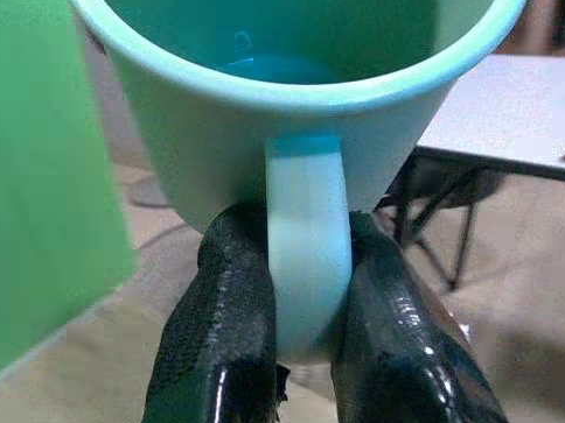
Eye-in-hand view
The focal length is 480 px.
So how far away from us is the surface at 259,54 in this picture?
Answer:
The surface at 259,54 sits about 15.2 cm away.
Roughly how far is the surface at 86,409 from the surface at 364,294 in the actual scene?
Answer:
Estimated: 34.7 cm.
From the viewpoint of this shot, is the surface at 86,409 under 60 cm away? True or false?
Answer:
True
